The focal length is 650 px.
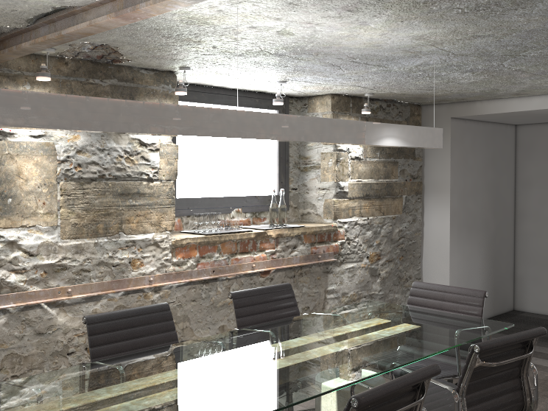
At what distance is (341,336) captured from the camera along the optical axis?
3.14 m

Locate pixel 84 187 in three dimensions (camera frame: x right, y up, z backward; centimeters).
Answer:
(-111, 11, -378)

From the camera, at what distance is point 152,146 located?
4100mm

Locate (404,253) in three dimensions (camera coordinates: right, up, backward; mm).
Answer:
(1226, -452, -6187)

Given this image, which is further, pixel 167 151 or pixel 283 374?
pixel 167 151

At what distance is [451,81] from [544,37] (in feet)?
4.97

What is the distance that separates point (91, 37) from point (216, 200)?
206 centimetres

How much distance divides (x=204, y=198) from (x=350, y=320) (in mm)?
1806

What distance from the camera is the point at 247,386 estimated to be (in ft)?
7.88

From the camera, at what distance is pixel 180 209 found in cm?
474

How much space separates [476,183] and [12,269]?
4.63 m

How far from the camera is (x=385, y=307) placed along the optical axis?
3.83 m

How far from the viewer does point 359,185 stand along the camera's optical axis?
18.5ft

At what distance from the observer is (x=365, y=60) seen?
12.6 feet

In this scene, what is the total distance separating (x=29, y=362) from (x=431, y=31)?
2722 millimetres

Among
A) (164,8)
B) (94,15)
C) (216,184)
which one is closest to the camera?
(164,8)

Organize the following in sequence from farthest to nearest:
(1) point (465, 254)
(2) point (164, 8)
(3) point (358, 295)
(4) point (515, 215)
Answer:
(4) point (515, 215)
(1) point (465, 254)
(3) point (358, 295)
(2) point (164, 8)

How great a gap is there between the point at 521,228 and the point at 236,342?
5014 millimetres

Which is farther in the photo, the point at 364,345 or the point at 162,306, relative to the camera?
the point at 162,306

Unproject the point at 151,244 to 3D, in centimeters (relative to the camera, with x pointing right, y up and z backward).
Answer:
(-78, -25, -413)

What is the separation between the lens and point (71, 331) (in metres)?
3.77

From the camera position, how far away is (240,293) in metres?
3.63

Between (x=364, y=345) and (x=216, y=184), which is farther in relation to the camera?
(x=216, y=184)
